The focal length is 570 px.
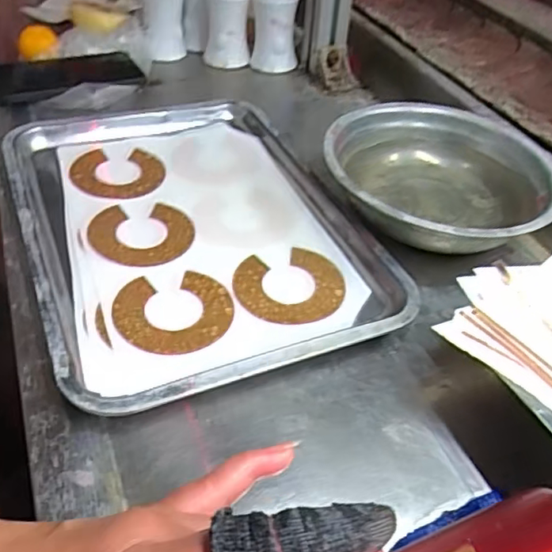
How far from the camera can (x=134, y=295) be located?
16.33 inches

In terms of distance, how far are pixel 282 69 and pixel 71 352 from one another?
528 mm

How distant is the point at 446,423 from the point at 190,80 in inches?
22.04

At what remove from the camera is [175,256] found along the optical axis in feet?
1.488

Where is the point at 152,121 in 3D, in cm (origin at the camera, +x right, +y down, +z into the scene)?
(-12.9, -16.0, 59.1)

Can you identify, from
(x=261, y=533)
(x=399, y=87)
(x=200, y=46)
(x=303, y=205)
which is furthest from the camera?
(x=200, y=46)

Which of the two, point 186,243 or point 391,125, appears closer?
point 186,243

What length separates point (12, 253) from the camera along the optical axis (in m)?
0.436

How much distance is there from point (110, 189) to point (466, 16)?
25.45 inches

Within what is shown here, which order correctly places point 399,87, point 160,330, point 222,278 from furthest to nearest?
point 399,87 > point 222,278 > point 160,330

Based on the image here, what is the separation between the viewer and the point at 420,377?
39.0cm

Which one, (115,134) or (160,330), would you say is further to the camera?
(115,134)

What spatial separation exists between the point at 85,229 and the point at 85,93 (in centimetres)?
21.3

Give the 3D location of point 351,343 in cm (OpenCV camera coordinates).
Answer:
(5.0, 4.5, 38.1)

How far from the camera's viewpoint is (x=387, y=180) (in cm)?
54.2

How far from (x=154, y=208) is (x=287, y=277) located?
0.140 m

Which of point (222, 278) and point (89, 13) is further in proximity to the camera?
point (89, 13)

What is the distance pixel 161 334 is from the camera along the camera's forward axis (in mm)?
393

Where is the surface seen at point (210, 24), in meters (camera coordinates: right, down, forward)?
(-0.082, -0.312, 0.706)

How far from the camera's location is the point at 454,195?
1.748ft

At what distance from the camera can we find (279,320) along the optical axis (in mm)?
412

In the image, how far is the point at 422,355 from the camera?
401mm

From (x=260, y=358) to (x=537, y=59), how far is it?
24.30 inches
